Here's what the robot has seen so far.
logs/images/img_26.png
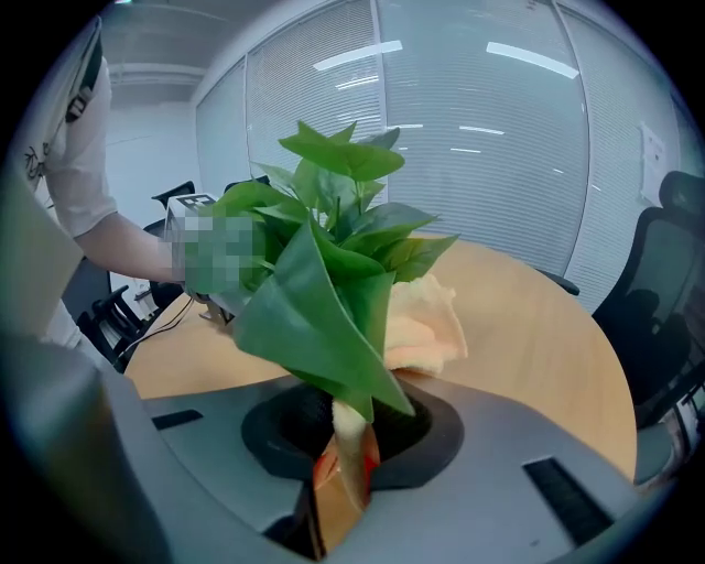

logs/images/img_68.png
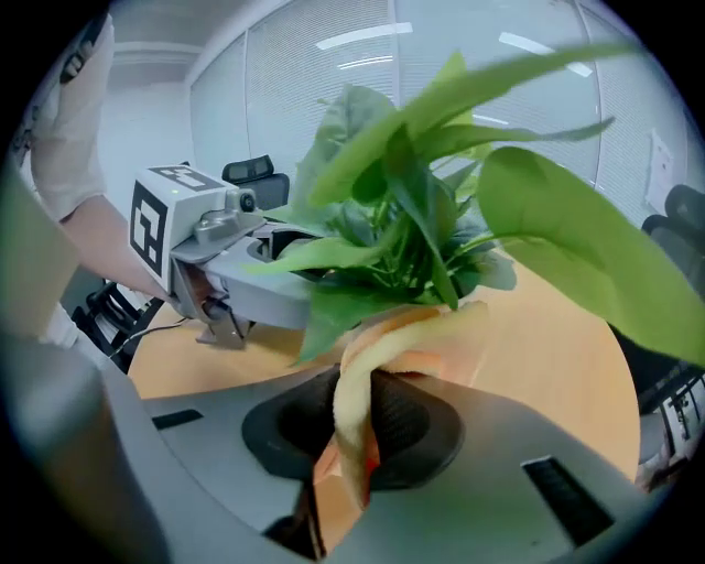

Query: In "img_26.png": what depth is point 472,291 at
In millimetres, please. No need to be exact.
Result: 300 mm
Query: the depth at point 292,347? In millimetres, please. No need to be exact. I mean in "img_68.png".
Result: 186 mm
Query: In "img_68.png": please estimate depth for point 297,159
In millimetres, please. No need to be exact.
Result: 889 mm
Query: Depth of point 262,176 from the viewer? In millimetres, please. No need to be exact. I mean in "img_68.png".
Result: 938 mm
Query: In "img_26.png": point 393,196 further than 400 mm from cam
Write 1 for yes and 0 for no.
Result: 1
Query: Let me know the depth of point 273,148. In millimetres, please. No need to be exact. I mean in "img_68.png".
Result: 893 mm
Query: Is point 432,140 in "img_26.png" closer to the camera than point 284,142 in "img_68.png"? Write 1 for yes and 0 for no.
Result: 1
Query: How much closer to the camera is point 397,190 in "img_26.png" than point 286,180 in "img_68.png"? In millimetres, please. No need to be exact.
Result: 159 mm
